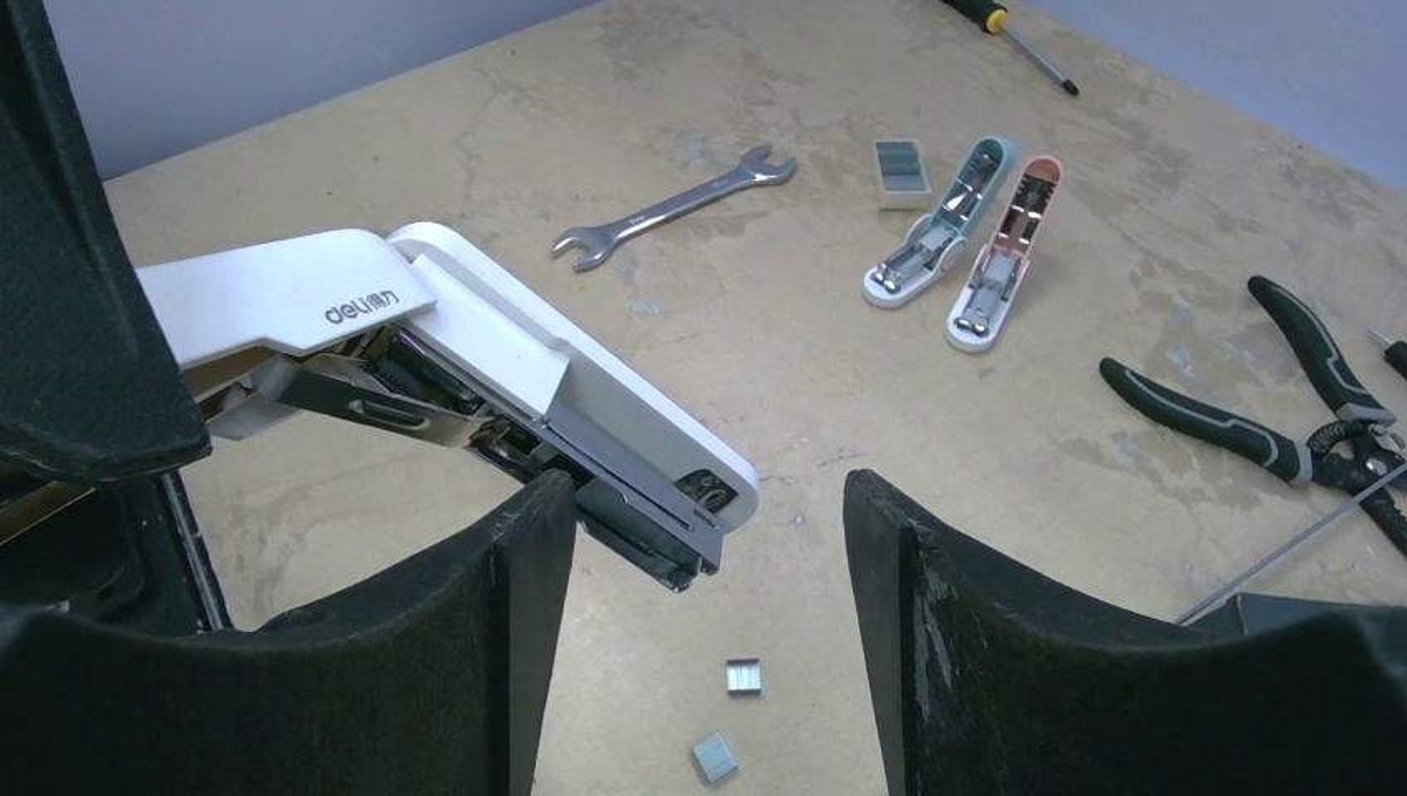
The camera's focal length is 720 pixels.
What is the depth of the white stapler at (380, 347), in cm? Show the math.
Physical size: about 12.1 cm
Edges: (145, 268), (755, 474)
Apparent size = sqrt((755 - 145)^2 + (474 - 268)^2) = 644 px
Distance = focal length * physical size / apparent size = 720 * 12.1 / 644 = 13.5 cm
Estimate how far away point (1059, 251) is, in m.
0.437
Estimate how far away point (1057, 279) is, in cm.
42.4
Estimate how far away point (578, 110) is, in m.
0.527
